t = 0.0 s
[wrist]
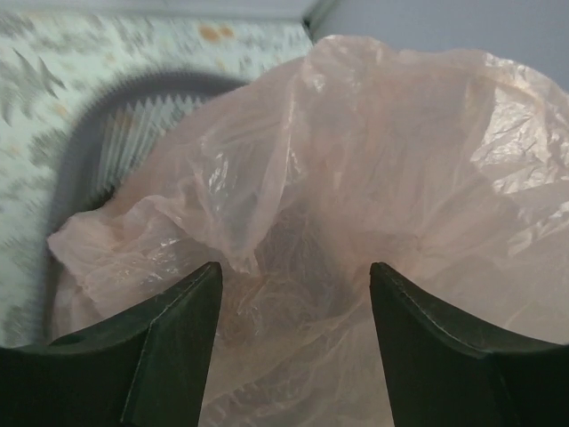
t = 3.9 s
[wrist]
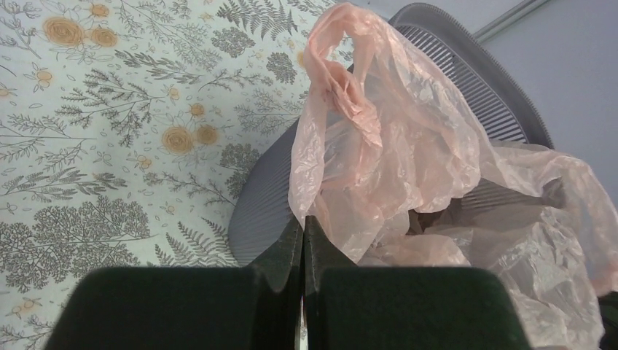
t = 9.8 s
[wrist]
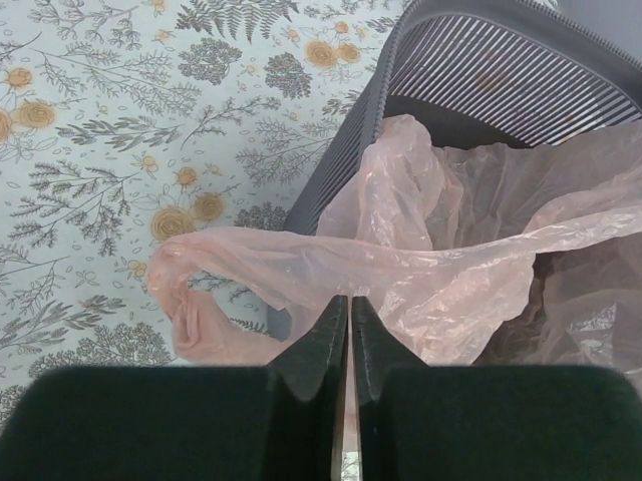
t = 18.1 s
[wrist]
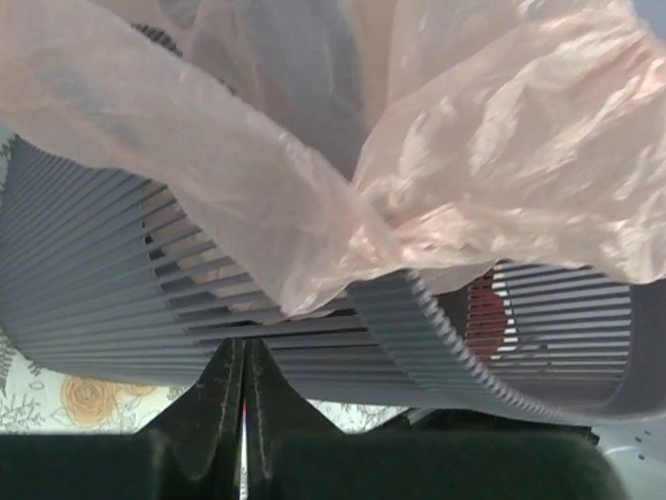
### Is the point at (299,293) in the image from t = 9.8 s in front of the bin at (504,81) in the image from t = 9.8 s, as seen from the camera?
yes

